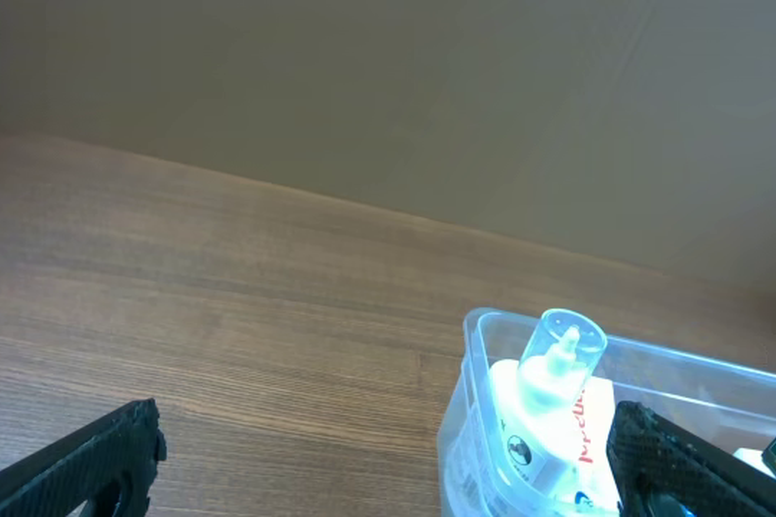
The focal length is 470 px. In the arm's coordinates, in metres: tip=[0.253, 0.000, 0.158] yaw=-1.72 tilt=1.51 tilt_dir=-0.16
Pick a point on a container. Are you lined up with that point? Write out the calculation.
Container: pixel (739, 404)
Where the gripper would land if it went straight down: below the image
Error right in the image ~ 0.266 m
Error up in the image ~ 0.154 m
Image right, in the arm's axes = (cos(yaw), sin(yaw)) = (cos(-1.72), sin(-1.72)) = (-0.149, -0.989)
Image up, in the arm's axes = (-sin(yaw), cos(yaw)) = (0.989, -0.149)
Move = error right * image right + error up * image up = 0.266 * (-0.149, -0.989) + 0.154 * (0.989, -0.149) = (0.113, -0.286) m
New position = tip + move = (0.253, 0.000) + (0.113, -0.286) = (0.366, -0.286) m
Length of the move = sqrt(0.113**2 + (-0.286)**2) = 0.308 m
Lined up (within 0.02 m)? 0.308 >= 0.02, so no
